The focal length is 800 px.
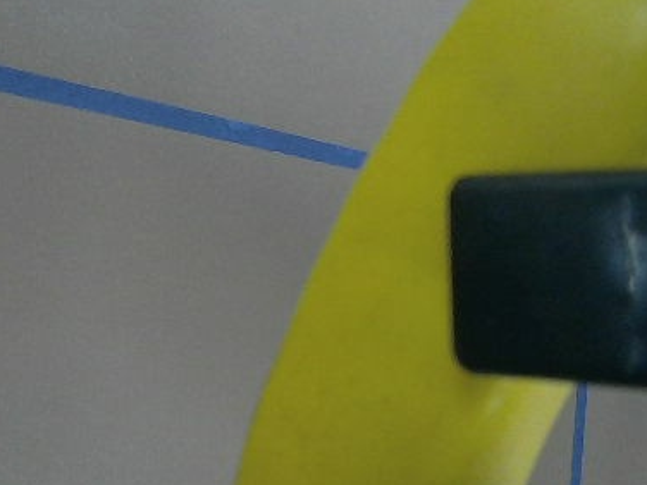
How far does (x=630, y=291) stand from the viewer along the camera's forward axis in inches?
2.79

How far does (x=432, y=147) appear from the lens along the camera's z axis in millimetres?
97

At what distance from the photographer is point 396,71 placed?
354 mm

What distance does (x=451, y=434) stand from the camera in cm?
9.3

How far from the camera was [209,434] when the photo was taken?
340 millimetres

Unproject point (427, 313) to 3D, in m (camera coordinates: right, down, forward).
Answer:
(0.012, 0.008, 0.092)

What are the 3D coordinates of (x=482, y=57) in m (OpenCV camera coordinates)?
(0.019, -0.022, 0.097)

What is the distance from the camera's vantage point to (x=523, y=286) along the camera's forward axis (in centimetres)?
7.8

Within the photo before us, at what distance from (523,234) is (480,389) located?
0.02 m

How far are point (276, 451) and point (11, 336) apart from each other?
0.880ft

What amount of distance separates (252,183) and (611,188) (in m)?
0.28

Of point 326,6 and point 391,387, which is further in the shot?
point 326,6

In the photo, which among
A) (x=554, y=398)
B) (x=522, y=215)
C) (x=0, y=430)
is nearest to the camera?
(x=522, y=215)

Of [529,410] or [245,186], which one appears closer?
[529,410]

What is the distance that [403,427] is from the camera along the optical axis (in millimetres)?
93

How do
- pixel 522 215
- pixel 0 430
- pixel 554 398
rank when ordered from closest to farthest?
pixel 522 215
pixel 554 398
pixel 0 430

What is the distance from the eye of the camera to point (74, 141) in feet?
1.13

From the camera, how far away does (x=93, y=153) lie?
1.128ft

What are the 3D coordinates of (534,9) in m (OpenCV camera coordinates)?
(0.025, -0.028, 0.096)

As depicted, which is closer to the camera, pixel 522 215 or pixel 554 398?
pixel 522 215

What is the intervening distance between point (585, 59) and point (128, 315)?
280mm

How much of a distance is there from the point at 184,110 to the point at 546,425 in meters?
0.27
